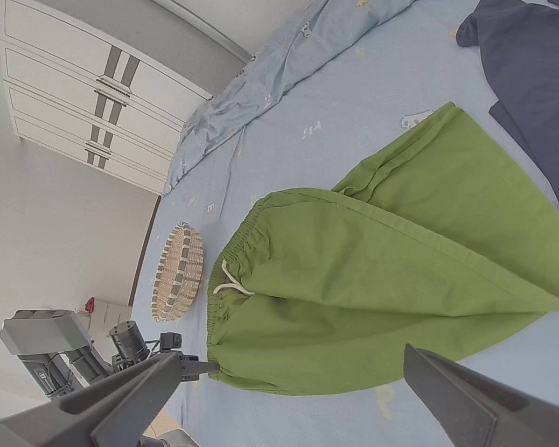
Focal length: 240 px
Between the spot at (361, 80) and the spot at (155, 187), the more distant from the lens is the spot at (155, 187).
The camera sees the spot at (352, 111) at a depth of 16 in.
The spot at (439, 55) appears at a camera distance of 12 in.
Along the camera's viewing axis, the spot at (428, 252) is 9 in out.
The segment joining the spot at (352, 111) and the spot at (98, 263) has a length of 128 in.
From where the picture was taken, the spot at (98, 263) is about 100 in away.
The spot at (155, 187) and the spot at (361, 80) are 94 in apart.
